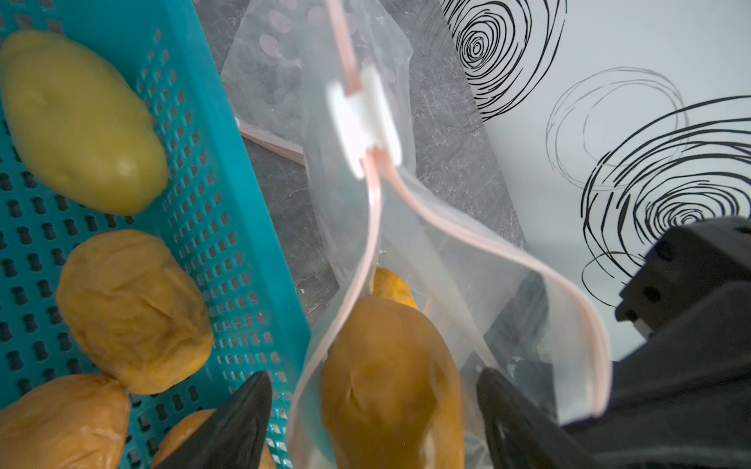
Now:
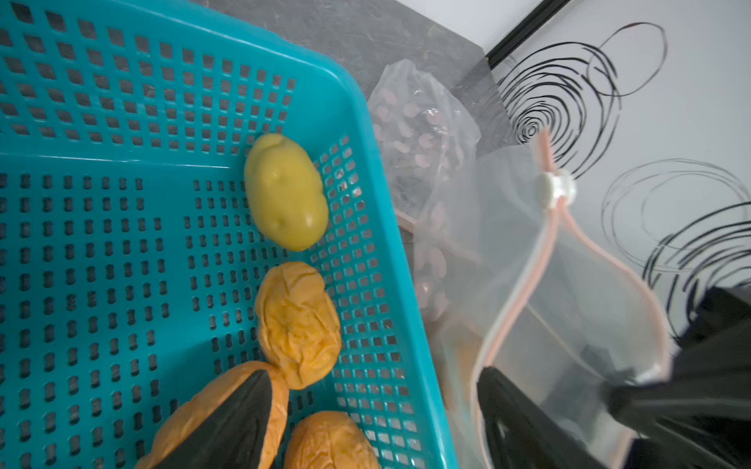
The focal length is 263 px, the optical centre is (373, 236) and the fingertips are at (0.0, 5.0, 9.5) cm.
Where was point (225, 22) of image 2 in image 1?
out of view
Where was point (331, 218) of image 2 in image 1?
[172, 162]
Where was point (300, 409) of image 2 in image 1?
[179, 409]
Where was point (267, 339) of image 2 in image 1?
[84, 342]
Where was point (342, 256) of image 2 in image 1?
[194, 215]
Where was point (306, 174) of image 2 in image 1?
[104, 95]
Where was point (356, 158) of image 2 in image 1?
[175, 64]
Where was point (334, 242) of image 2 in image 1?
[183, 197]
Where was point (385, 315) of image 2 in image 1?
[250, 288]
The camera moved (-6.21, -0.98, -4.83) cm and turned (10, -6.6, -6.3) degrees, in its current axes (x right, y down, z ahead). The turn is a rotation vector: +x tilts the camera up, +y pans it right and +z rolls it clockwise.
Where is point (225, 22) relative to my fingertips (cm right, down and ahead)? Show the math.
Match in image 1: out of view, so can't triangulate
Estimated depth ≈ 15.7 cm
Right of the camera ≈ -8.8 cm
Down from the camera ≈ -12.0 cm
Offset = (right, down, depth) - fingertips = (-8.8, -12.0, 15.7) - (0.0, 5.0, 9.5) = (-8.8, -17.0, 6.2) cm
If I closed now, would that point be between the fingertips? no
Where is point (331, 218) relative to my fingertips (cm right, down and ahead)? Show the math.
Match in image 1: (172, 162)
Lens distortion: small
Corrected for the turn = (172, 162) rotated by (-10, 6.6, 6.3) degrees = (228, 196)
Parallax in x = 228 - 331 = -103 px
Pixels from centre = 228 - 373 = -145 px
Depth = (focal length * move right - pixels from centre * move ahead) / parallax = (263 * (-6.21) - (-145) * (-4.83)) / (-103) = (-1633.23 - 700.35) / (-103) = -2333.58 / (-103) = 22.7 cm
Right of the camera = (x - centre x) * depth / focal length = (331 - 373) * 22.7 / 263 = -3.6 cm
Down from the camera = (y - centre y) * depth / focal length = (218 - 236) * 22.7 / 263 = -1.6 cm
Offset = (right, down, depth) - fingertips = (-3.6, -1.6, 22.7) - (0.0, 5.0, 9.5) = (-3.6, -6.6, 13.2) cm
If I closed now, would that point be between the fingertips? no
